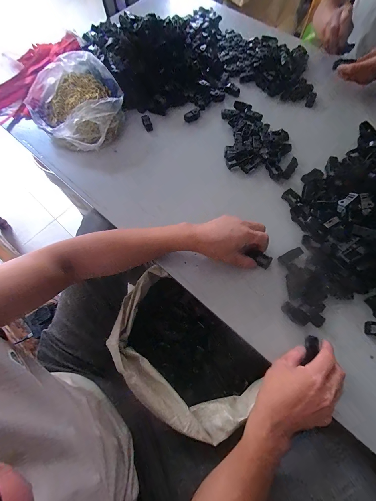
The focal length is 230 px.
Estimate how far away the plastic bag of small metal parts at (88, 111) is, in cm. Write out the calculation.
Endpoints: (44, 67), (114, 138)
Physical span ~ 24.0 cm
Span in pixels = sqrt((114 - 44)**2 + (138 - 67)**2) = 100 px
Depth = focal length * physical span / span in pixels = 230 * 24.0 / 100 = 55.2 cm
